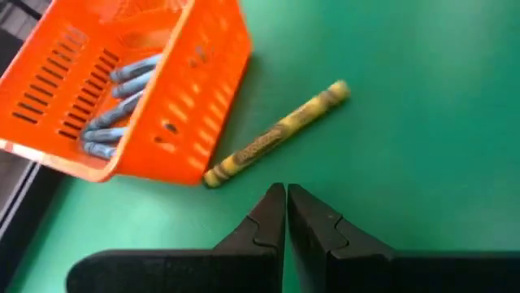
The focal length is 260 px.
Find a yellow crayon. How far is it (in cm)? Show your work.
Pixel: (276, 133)
Edge pixels: (205, 183), (347, 86)
Size in the image = √((347 − 205)² + (183 − 86)²) = 172 px
Real size ≈ 7.9 cm
Distance = focal length × real size / size in the image = 260 × 7.9 / 172 = 11.9 cm
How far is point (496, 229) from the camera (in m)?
0.08
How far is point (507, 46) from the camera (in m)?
0.10
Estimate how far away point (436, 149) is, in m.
0.09
